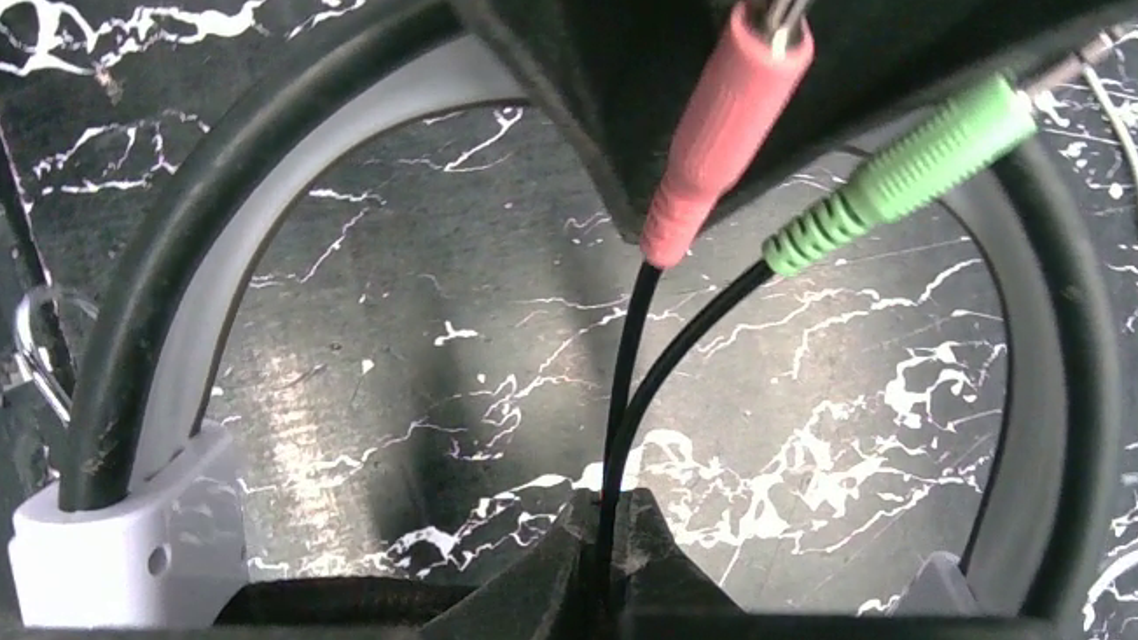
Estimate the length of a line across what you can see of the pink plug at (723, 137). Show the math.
True size ≈ 1.1 cm
Edges: (683, 118), (755, 153)
Size in the image = √((755 - 683)² + (153 - 118)²) = 80 px
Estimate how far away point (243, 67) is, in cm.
27.1
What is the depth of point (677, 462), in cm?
32.0
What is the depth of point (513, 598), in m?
0.09
